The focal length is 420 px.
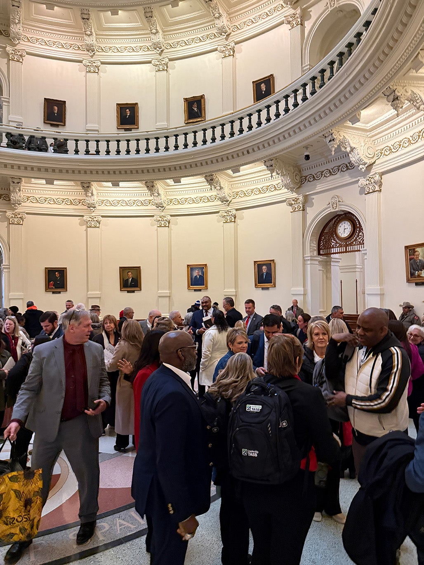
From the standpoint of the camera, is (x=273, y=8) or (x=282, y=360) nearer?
(x=282, y=360)

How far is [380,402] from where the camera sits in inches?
116

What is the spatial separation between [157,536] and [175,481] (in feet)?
1.41

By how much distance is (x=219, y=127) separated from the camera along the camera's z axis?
14492 millimetres

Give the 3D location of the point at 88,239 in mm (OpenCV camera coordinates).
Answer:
(-4354, -1512, 14953)

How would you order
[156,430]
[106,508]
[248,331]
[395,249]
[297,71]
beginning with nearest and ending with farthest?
[156,430] → [106,508] → [248,331] → [395,249] → [297,71]

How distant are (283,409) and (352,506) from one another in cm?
66

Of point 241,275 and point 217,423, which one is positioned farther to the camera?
point 241,275

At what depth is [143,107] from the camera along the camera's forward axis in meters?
15.7

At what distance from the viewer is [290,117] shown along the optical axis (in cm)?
1021

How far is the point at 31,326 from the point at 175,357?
891cm

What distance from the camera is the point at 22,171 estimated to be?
43.1 ft

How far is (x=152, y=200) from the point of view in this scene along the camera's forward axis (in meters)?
15.1

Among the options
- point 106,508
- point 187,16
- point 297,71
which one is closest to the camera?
point 106,508

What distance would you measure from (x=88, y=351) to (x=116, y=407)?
1903mm

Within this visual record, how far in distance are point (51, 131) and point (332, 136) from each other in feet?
32.8

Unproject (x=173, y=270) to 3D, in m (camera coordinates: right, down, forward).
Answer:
(-1.39, -0.41, 15.12)

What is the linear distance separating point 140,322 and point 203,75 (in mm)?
10659

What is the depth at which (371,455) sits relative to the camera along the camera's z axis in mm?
2330

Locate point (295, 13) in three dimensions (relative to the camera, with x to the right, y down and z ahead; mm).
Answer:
(2410, -7760, 12242)

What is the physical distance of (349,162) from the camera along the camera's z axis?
1073 cm

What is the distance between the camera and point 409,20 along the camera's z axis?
21.0 ft

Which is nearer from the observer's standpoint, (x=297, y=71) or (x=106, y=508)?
(x=106, y=508)
